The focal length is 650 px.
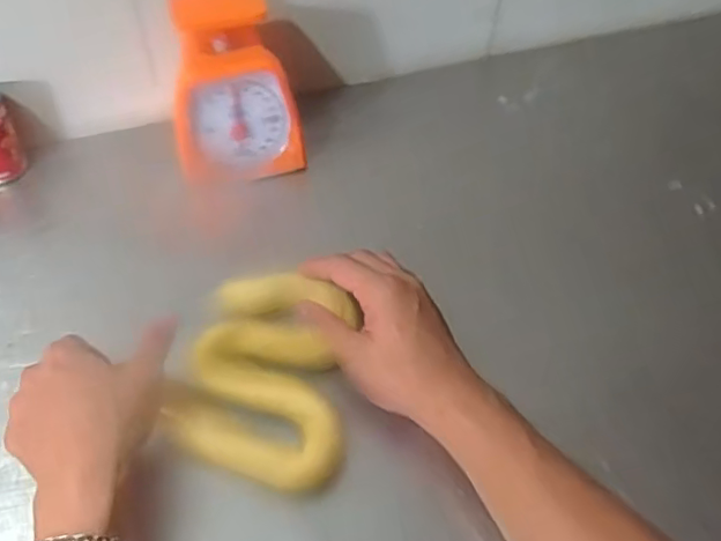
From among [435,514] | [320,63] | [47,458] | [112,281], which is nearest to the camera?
[47,458]

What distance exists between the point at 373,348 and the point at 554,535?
0.15 meters

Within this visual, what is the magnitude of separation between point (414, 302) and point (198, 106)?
0.27m

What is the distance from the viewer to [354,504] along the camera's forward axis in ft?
1.45

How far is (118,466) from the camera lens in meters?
0.37

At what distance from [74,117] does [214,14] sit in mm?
206

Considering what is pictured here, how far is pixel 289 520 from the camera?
436 mm

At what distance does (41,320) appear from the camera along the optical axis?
535 millimetres

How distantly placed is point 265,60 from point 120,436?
34.5 centimetres

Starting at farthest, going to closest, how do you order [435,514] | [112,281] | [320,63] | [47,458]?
[320,63], [112,281], [435,514], [47,458]

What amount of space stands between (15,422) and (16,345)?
0.14 metres

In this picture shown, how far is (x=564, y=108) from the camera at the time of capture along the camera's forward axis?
719mm

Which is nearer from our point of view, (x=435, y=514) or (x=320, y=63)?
(x=435, y=514)

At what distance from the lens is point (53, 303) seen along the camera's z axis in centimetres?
55.0

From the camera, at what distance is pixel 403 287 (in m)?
0.48

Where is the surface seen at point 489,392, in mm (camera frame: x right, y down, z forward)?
(81, 81, 456)

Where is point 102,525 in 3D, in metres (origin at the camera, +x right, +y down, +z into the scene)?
(-0.146, 0.144, 0.345)

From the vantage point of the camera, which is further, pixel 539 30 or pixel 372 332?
pixel 539 30

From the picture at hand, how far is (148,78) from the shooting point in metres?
0.65

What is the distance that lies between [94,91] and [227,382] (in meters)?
0.36

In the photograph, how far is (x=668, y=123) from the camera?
0.68 m

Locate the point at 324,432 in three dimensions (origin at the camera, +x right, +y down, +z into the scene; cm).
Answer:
(-2.6, 10.3, 41.3)

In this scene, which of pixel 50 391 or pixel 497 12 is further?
pixel 497 12
